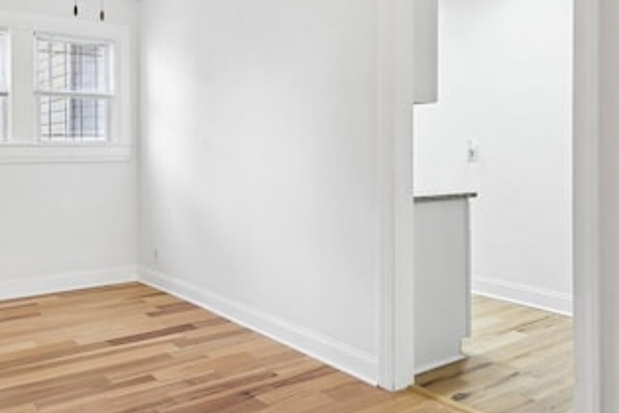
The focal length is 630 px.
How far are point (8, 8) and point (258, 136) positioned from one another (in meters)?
2.35

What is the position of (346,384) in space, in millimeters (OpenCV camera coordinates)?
(174, 908, 3431)

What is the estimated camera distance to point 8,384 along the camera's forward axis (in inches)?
127

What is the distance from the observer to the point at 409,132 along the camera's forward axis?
10.8 ft

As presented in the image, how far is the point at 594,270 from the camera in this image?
251cm

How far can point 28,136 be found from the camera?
482 cm

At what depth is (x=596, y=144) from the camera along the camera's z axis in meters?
2.47

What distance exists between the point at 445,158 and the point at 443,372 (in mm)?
2412

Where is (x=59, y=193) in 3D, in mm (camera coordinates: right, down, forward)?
(-2073, -103, 5056)

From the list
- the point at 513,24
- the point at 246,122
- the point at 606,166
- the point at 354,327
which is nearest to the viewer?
the point at 606,166

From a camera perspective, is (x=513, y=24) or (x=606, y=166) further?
(x=513, y=24)

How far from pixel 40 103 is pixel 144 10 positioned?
1226 mm

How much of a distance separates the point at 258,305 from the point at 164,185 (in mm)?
1527

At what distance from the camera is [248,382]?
3396mm

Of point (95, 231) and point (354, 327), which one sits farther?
point (95, 231)

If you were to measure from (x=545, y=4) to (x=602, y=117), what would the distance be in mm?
2777

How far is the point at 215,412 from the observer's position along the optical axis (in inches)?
119

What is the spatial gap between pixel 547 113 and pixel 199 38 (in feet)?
8.76

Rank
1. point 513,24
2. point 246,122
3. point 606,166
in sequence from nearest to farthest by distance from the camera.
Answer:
point 606,166 → point 246,122 → point 513,24

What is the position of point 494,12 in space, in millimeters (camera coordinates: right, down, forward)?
(1458, -1561, 5181)

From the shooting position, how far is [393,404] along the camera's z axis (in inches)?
127

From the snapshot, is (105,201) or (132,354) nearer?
(132,354)

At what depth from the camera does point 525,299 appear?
5.16 metres
